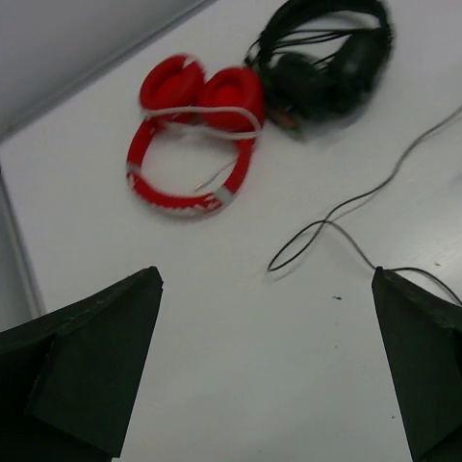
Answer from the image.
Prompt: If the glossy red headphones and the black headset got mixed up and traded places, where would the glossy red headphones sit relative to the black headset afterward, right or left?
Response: right

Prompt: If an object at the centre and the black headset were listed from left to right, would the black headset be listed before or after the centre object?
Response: after

